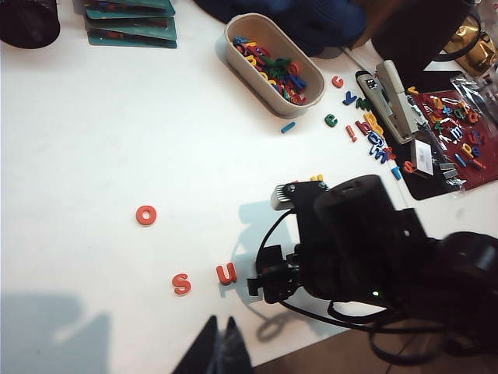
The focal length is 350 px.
The red letter near (179,280) closer than 28 cm to the fingertips? (Y/N)
N
